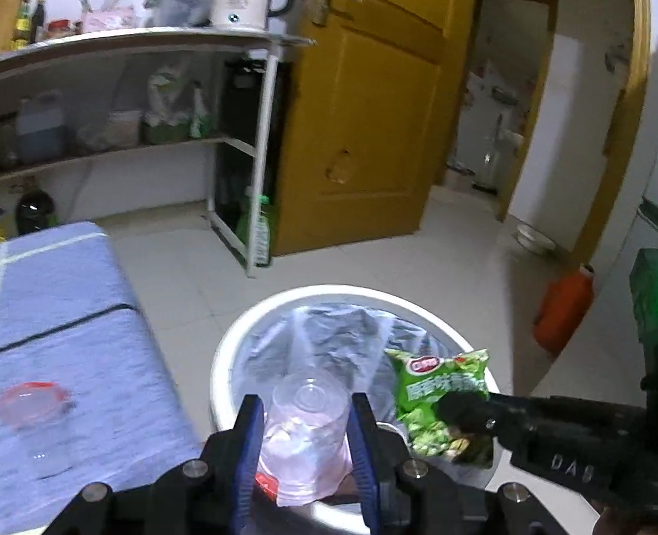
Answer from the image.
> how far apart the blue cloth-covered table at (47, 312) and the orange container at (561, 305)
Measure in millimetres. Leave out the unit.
1240
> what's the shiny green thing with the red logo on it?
it's a green snack packet.
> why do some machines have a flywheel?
a flywheel stores spinning energy and helps keep the machine's speed steady.
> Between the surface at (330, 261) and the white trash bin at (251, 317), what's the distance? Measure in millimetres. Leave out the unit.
955
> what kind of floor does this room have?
the room has a pale tiled floor.
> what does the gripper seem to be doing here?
putting rubbish in a bin
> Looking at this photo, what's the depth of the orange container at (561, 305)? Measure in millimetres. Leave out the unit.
931
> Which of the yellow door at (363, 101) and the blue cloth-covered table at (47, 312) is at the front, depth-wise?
blue cloth-covered table
